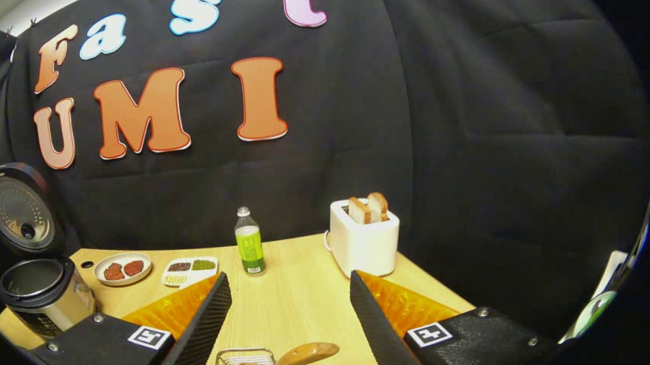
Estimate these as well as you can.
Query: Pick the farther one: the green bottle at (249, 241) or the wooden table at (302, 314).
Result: The green bottle
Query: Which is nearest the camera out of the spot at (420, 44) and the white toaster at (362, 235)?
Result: The white toaster at (362, 235)
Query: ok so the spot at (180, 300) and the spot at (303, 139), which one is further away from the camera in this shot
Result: The spot at (303, 139)
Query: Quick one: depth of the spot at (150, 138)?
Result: 62.8 centimetres
